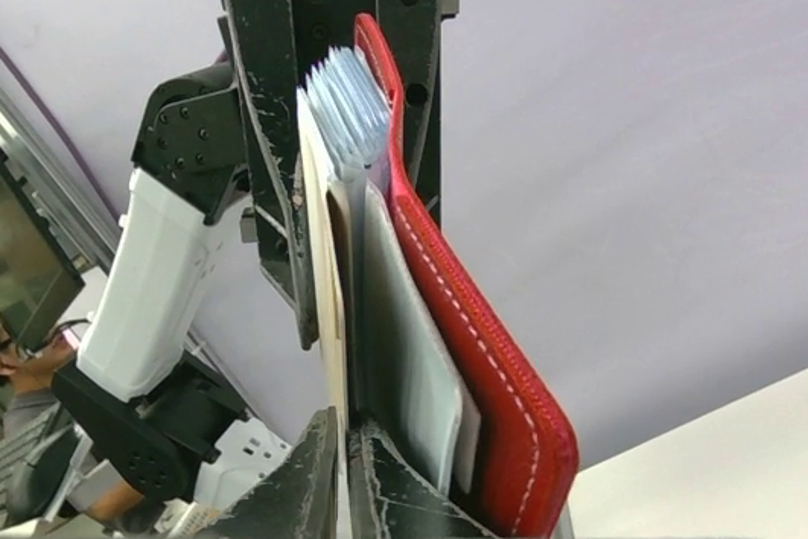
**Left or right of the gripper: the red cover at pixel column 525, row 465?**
right

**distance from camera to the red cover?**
3.6 inches

